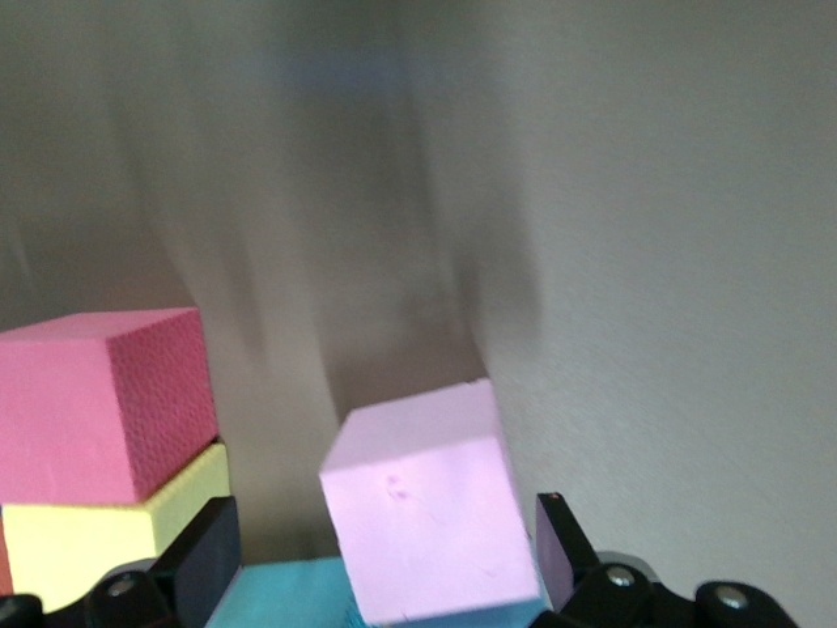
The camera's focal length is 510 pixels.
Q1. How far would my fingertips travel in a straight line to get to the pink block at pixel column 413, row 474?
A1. ~1.8cm

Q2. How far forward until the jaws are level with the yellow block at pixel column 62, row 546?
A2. ~1.6cm

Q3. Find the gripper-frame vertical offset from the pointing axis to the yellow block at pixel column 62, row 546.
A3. down: 2.5cm

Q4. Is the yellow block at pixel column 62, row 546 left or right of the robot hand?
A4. left

